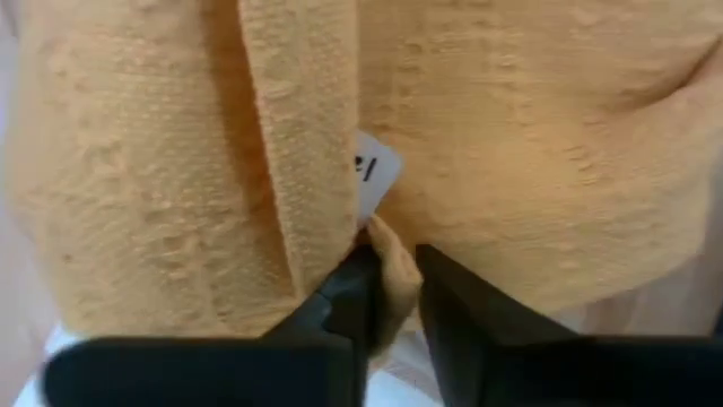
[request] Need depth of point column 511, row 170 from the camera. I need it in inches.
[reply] 4.1 in
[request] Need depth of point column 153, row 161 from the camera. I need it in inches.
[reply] 3.7 in
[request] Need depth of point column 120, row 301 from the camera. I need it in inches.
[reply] 4.2 in
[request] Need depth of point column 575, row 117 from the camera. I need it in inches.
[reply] 4.2 in
